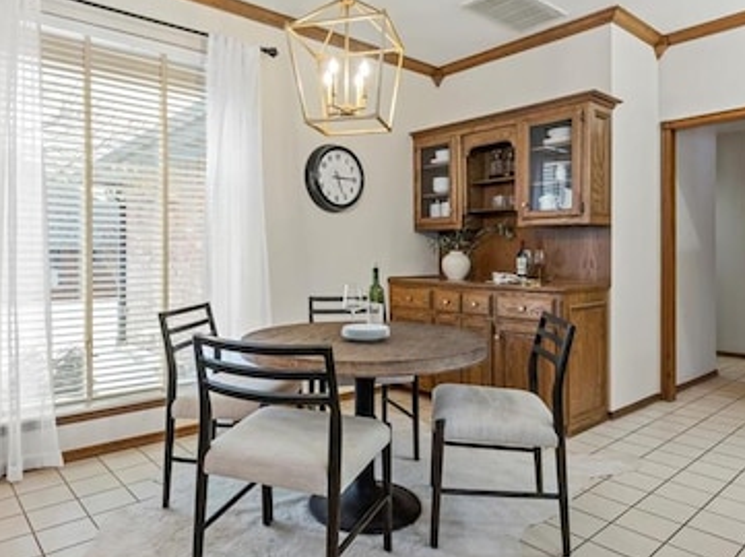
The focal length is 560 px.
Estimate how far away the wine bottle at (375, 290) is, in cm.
288.6
